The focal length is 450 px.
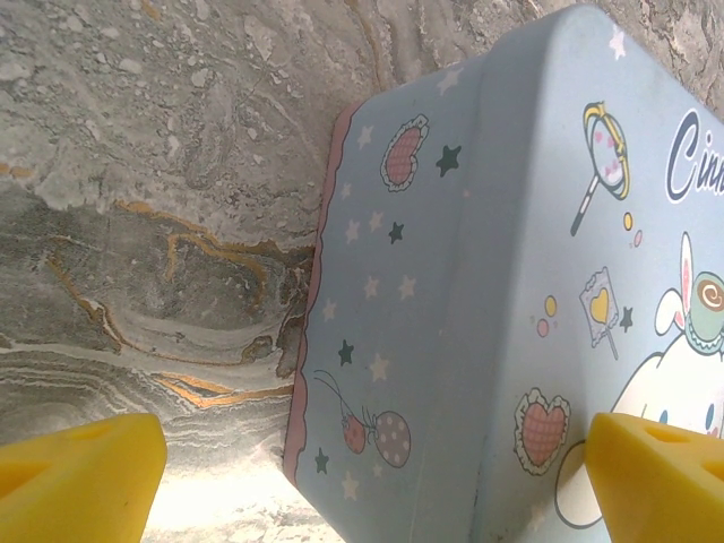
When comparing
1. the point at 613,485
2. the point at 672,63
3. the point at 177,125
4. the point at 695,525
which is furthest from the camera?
the point at 672,63

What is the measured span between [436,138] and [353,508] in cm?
8.4

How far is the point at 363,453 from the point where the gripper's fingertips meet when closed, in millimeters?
9

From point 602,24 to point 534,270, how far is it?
4.7 centimetres

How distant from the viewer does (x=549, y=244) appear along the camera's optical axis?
7.6 centimetres

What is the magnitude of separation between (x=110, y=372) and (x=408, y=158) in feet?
0.28

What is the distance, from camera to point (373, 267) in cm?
10.4

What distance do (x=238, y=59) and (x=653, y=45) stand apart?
9.76 inches

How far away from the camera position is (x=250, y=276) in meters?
0.12

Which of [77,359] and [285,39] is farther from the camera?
[285,39]

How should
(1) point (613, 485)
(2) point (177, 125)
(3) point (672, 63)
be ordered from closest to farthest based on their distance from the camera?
(1) point (613, 485) < (2) point (177, 125) < (3) point (672, 63)

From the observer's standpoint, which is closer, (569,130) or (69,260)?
(569,130)

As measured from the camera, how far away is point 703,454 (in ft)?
0.23

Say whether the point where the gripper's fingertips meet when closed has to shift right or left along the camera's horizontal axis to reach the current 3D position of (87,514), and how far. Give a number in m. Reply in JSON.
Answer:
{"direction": "left", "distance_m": 0.046}

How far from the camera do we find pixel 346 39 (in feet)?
0.44

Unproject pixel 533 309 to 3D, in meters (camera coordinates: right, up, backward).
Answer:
(0.028, -0.006, -0.075)

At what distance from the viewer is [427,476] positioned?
0.08 meters

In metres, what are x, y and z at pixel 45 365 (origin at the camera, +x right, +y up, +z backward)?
(-0.072, -0.021, -0.098)

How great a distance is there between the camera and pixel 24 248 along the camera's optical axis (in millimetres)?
94

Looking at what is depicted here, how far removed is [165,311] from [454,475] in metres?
0.08

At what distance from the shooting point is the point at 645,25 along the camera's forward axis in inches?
9.52

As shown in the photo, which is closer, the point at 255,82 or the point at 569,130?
the point at 569,130

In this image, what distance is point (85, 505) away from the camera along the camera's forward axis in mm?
70

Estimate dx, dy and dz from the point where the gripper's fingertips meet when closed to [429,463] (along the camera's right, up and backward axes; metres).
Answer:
(0.010, -0.001, 0.010)

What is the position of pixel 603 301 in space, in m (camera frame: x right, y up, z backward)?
(0.047, -0.006, -0.088)

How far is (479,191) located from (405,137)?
2.9 centimetres

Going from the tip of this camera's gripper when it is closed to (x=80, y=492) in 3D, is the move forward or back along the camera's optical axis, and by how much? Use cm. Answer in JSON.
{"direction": "back", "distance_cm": 2.4}
